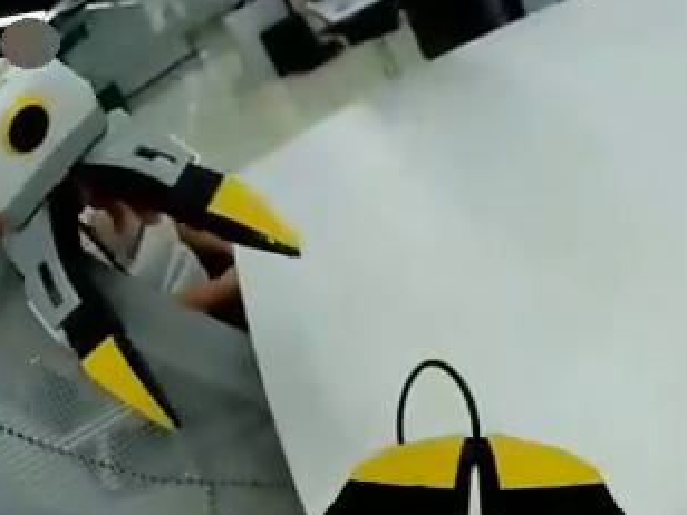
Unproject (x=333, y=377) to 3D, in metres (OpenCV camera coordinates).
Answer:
(-0.008, 0.071, 0.275)

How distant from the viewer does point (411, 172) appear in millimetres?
388

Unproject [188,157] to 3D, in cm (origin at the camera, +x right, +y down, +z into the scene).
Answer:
(-7.9, -4.6, 22.3)

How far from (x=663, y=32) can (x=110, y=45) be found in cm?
542.2

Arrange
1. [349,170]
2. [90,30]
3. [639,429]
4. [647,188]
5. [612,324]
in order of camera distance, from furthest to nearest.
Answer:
[90,30]
[349,170]
[647,188]
[612,324]
[639,429]

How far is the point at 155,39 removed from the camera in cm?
449.8

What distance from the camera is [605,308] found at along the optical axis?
0.21m

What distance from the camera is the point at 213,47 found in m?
4.71

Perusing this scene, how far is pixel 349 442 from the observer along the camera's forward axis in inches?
9.40

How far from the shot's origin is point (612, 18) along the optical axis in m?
0.44

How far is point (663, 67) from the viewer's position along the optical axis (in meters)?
0.33

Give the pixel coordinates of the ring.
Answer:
[438, 371]

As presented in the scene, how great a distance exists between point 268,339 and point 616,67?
1.268 feet

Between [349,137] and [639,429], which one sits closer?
[639,429]

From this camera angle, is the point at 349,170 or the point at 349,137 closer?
the point at 349,170

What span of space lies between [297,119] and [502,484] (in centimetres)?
279.8

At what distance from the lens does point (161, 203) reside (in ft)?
0.74

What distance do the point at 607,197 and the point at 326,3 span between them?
61.0cm
